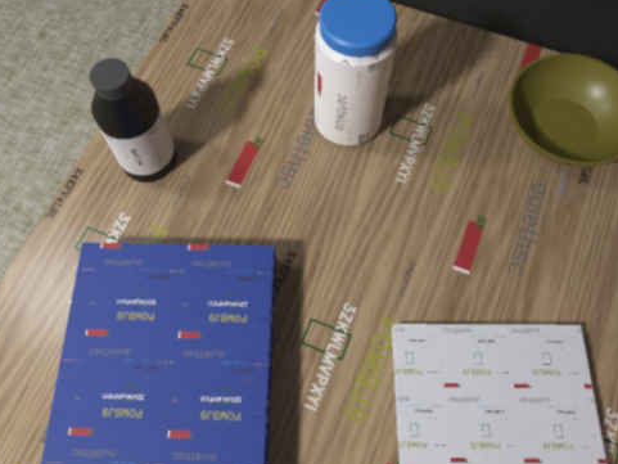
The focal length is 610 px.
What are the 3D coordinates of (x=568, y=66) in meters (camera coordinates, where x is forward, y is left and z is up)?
(0.580, -0.246, 0.158)

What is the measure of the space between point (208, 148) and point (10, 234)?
88.5cm

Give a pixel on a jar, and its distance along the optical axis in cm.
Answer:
[353, 63], 46.1 cm

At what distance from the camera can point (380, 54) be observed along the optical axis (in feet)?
1.517

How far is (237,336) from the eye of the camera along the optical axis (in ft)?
1.545

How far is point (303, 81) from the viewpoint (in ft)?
1.982

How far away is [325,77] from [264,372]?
0.779 ft

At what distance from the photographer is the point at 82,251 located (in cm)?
49.8

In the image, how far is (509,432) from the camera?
0.466 meters

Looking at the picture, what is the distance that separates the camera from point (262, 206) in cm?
55.1

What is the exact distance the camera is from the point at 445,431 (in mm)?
466

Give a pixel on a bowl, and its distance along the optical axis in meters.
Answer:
(576, 109), 0.586 meters

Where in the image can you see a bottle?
[131, 121]

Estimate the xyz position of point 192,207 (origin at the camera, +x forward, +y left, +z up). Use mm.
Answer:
(550, 107, 22)

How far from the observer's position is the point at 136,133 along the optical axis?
48.6 centimetres
